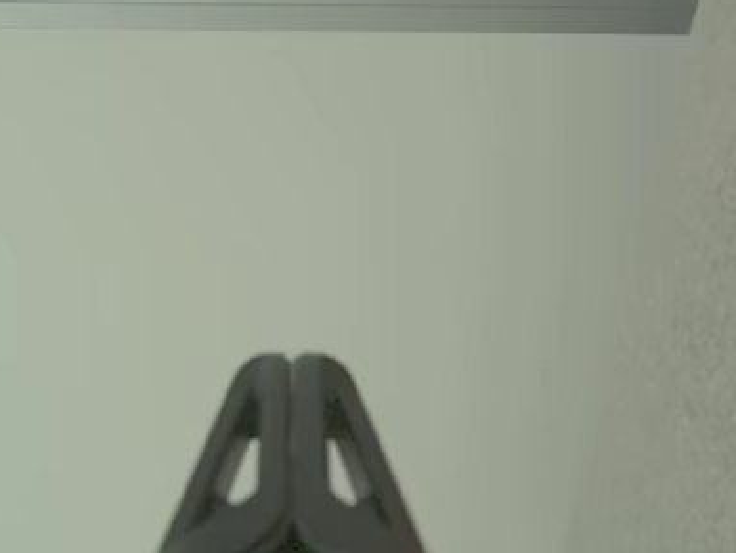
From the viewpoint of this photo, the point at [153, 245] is 0.760 meters away.
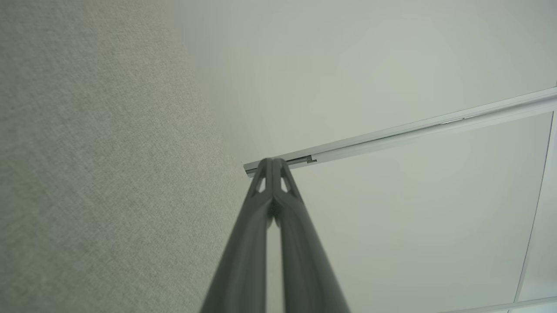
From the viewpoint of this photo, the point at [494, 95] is 0.596 meters away.
